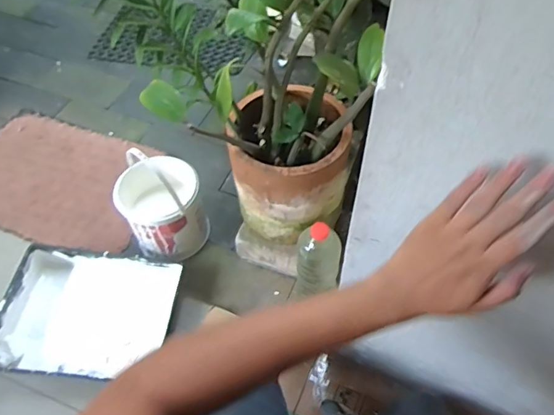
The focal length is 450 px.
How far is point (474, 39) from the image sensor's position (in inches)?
12.15

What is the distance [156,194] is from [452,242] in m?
0.91

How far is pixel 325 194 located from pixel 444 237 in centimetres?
53.0

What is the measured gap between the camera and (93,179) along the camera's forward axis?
1290mm

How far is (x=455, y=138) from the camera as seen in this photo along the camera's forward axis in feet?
1.25

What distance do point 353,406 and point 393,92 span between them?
0.73m

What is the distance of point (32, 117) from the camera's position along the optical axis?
1.44 metres

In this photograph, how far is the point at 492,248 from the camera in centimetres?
35.8

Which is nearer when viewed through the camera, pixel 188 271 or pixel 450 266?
pixel 450 266

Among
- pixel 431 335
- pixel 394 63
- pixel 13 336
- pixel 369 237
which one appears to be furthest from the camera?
pixel 13 336

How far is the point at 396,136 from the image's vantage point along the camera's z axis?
410mm

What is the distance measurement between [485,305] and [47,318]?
1038 mm

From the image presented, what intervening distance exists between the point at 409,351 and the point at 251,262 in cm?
45.3

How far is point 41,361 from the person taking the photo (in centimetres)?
102.9

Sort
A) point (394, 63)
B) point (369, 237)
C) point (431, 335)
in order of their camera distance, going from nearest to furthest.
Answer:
point (394, 63) < point (369, 237) < point (431, 335)

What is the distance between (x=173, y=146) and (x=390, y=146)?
41.78 inches

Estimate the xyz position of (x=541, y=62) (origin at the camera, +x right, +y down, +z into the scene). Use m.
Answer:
(0.182, -0.100, 0.299)

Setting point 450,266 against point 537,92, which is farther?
point 450,266

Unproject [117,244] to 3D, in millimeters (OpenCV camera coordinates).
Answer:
(-426, 99, 1228)

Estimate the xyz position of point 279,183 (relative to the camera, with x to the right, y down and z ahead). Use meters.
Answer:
(0.006, -0.046, 0.858)

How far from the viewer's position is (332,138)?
2.708 feet

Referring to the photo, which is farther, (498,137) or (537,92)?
(498,137)

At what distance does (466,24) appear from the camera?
305 mm
